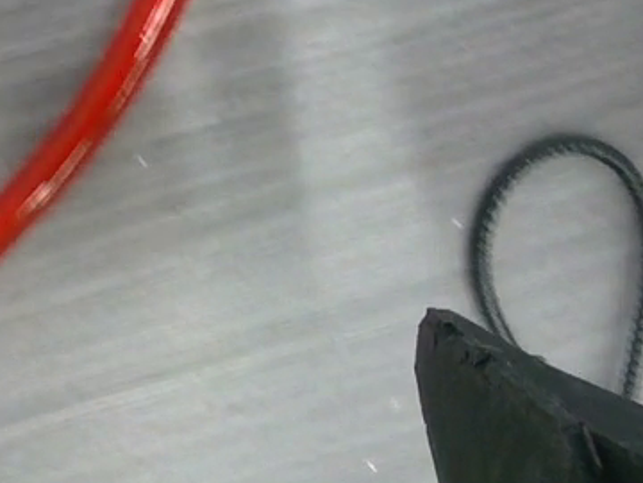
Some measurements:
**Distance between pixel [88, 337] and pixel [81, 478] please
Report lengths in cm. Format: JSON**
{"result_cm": 4.8}

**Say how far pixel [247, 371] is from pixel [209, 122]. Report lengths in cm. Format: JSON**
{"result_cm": 7.8}

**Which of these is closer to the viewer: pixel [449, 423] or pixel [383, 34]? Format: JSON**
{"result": "pixel [449, 423]"}

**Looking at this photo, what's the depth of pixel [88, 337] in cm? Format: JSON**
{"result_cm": 21.9}

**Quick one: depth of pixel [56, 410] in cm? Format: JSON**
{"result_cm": 22.3}

